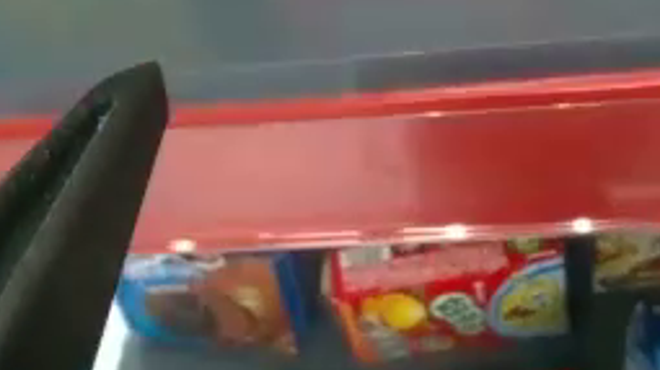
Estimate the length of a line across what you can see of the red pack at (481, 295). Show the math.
Actual span ~ 14.7 cm
Opposite edges: (335, 306), (563, 289)
Apparent span = sqrt((563 - 335)**2 + (306 - 289)**2) = 229 px
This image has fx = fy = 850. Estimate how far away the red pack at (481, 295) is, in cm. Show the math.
Distance from the camera = focal length * actual span / apparent span = 850 * 14.7 / 229 = 54.6 cm
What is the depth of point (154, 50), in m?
0.223
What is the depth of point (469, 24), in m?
0.219
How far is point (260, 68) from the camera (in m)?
0.216
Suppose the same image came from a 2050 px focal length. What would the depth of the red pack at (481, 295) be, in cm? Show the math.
Distance from the camera = focal length * actual span / apparent span = 2050 * 14.7 / 229 = 131.6 cm
